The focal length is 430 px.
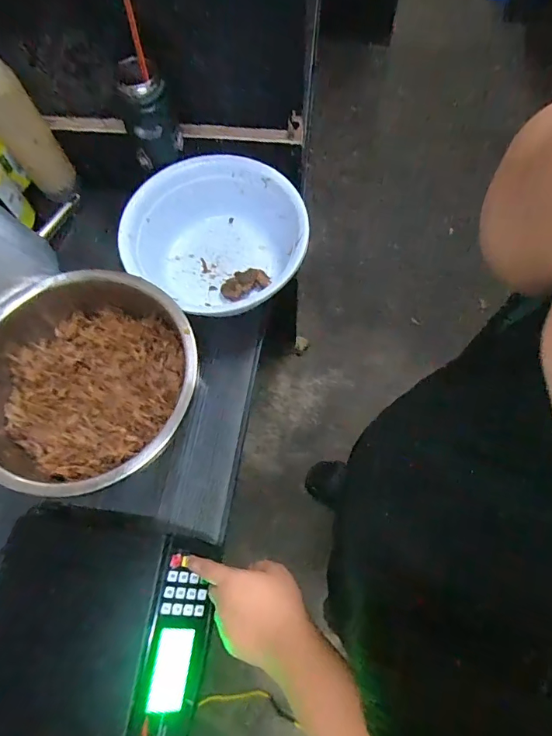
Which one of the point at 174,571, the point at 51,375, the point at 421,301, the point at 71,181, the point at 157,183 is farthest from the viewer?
the point at 421,301

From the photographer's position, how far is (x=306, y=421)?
1.34 meters

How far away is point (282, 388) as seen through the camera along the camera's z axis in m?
1.38

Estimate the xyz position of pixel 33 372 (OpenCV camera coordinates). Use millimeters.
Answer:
(-305, 6, 554)

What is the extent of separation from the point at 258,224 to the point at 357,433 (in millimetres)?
812

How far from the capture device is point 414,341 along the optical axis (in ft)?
4.53

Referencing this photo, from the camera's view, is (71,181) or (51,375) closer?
(51,375)

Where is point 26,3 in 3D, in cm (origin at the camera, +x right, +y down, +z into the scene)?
(-29.7, -43.5, 52.0)

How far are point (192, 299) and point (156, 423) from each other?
0.21 metres

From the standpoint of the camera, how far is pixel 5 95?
569 millimetres

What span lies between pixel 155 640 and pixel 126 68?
0.71 meters

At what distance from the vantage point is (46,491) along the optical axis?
0.46 meters

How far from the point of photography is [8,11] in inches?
20.78

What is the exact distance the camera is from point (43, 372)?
0.55 metres

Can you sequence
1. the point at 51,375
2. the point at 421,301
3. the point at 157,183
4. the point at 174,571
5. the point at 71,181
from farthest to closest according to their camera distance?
the point at 421,301, the point at 71,181, the point at 157,183, the point at 51,375, the point at 174,571

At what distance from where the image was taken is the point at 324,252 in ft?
4.51

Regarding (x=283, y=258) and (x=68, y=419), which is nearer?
(x=68, y=419)

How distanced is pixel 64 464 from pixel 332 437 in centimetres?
90.1

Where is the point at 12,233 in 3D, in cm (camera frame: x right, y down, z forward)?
(-30.0, -15.3, 49.8)

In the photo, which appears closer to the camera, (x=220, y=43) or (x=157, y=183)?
(x=220, y=43)

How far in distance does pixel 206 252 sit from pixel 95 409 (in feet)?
1.00

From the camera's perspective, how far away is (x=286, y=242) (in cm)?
64.3

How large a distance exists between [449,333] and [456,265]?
0.21 meters
